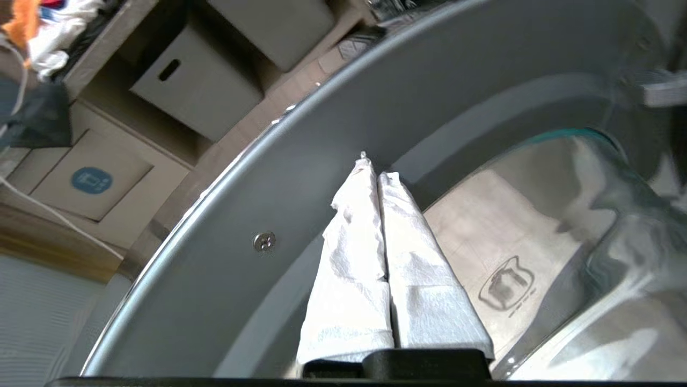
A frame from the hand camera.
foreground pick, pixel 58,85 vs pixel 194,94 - pixel 58,85
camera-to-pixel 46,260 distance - 42.5 inches
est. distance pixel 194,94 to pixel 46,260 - 27.9 inches
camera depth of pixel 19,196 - 39.4 inches
